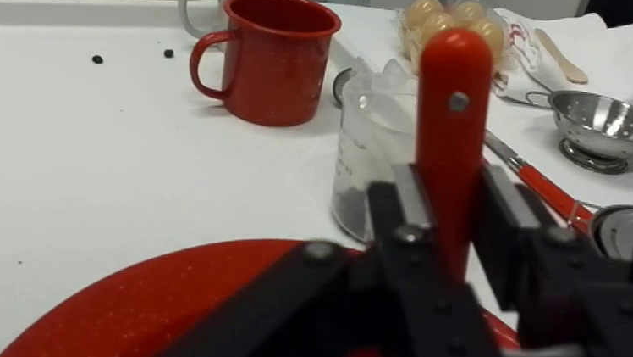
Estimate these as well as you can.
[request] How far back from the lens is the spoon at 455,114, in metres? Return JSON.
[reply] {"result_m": 0.156}
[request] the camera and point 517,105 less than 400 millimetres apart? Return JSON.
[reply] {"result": false}
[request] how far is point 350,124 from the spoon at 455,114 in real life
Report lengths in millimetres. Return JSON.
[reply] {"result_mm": 191}
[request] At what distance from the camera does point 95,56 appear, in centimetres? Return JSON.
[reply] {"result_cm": 51.8}
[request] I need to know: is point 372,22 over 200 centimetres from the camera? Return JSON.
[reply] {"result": false}
